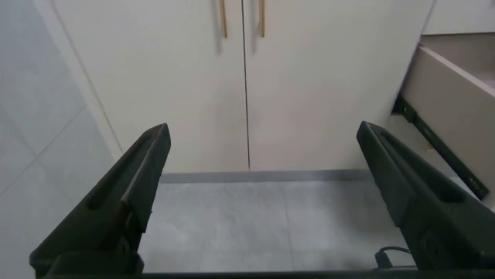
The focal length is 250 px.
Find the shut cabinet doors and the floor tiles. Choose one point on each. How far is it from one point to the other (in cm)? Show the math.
Shut cabinet doors: pixel (325, 77), depth ~ 64.3 cm
Floor tiles: pixel (255, 225), depth ~ 84.4 cm
Offset in the image plane ~ 47.6 cm
Depth offset = 84.4 - 64.3 = 20.1 cm
Total distance = sqrt(offset in the image plane**2 + depth offset**2) = sqrt(47.6**2 + 20.1**2) = 51.7 cm
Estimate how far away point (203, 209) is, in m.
0.898
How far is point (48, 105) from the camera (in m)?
0.548
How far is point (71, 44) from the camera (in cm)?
57.5
